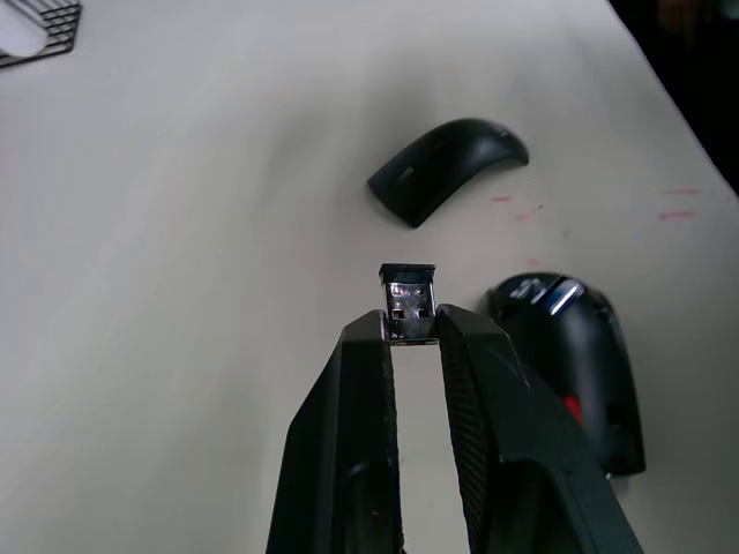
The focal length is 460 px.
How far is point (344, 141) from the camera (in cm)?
34.5
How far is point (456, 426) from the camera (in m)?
0.080
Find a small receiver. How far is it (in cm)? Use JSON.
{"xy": [409, 302], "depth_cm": 10.1}
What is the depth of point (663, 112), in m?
0.317
